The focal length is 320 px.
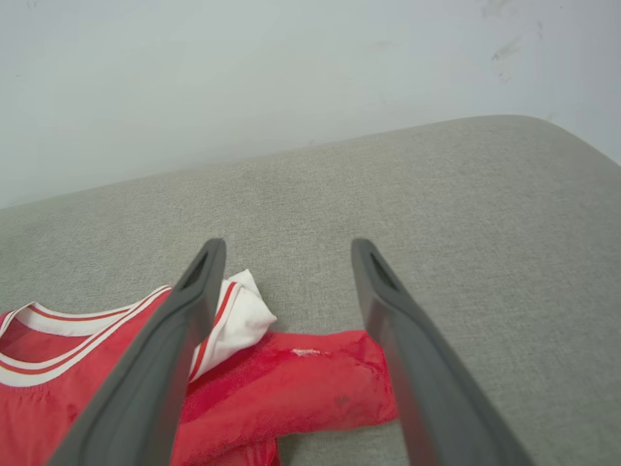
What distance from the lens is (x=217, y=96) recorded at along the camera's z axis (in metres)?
0.567

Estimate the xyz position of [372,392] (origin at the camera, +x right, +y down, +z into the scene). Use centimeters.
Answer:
(3.4, 9.0, 18.1)

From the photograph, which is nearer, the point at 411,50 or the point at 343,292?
the point at 343,292

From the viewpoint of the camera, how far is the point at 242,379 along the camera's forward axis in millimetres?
196

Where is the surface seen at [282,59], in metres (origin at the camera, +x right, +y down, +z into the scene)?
(-0.049, -0.299, 0.534)

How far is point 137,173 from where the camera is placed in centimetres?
66.2

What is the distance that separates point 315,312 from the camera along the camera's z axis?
0.776 ft

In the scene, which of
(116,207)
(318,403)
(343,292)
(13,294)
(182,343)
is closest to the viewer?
(182,343)

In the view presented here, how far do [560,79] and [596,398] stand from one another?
2.030ft

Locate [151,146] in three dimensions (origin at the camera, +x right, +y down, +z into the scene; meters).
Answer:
(-0.328, -0.179, 0.623)

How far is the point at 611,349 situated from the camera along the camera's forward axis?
19.7cm

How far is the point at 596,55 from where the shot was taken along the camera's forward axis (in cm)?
55.8

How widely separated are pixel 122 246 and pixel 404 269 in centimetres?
28.5

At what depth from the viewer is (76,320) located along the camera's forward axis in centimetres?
25.6

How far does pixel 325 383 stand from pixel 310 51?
1.723 feet

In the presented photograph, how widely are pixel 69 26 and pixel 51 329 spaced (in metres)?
0.513

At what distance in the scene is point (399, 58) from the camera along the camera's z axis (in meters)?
0.545

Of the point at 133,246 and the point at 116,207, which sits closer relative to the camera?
the point at 133,246

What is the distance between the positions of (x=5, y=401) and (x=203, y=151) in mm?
529

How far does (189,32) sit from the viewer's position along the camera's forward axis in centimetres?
49.5

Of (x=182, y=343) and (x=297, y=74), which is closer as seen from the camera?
(x=182, y=343)

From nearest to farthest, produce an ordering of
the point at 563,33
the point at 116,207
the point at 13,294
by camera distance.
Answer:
the point at 13,294
the point at 116,207
the point at 563,33

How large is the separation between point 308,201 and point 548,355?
0.227 metres
